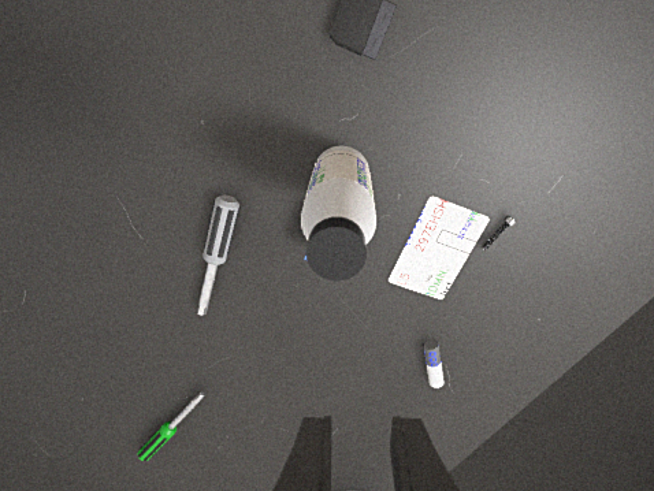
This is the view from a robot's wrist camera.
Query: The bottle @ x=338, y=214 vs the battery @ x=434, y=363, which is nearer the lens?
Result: the bottle
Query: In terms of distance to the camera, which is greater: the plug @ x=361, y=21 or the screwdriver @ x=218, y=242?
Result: the screwdriver
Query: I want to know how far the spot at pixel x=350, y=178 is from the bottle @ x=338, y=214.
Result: about 0.041 meters
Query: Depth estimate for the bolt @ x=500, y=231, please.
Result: about 0.337 meters
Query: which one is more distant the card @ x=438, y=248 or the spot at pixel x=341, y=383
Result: the spot at pixel x=341, y=383
